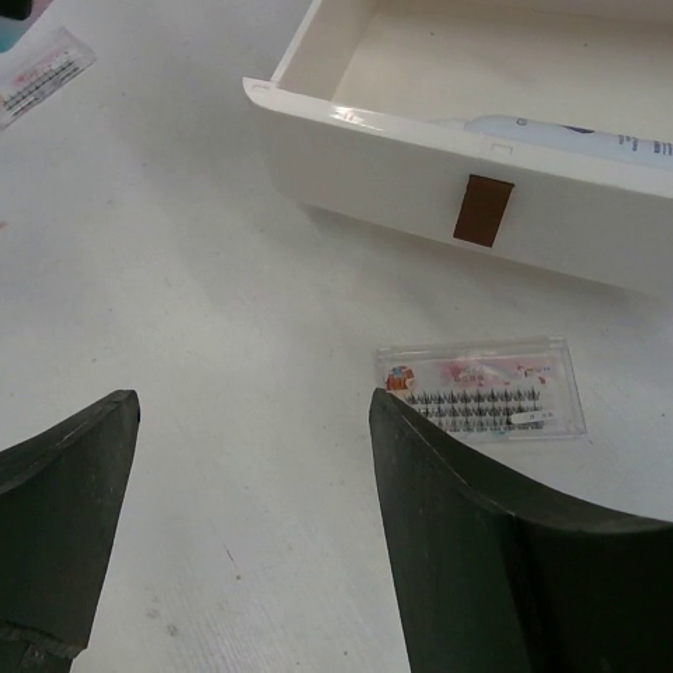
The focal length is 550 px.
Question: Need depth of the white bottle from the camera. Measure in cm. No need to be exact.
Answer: 26 cm

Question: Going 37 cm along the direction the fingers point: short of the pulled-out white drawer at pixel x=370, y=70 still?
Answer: no

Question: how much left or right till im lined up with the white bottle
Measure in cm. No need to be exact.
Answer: right by 16 cm

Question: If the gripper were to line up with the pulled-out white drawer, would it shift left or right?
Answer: right

